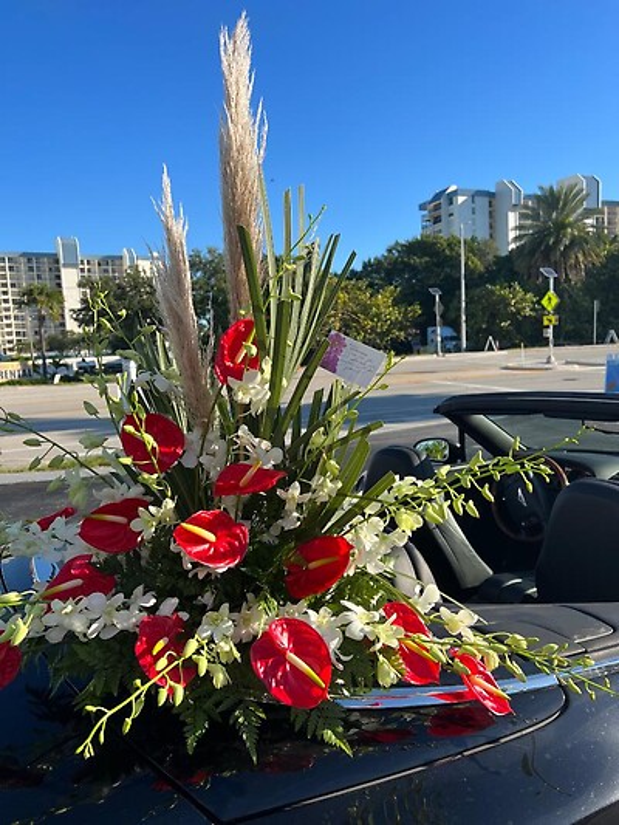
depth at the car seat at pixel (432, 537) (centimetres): 407
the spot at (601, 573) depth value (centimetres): 386
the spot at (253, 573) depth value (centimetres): 363
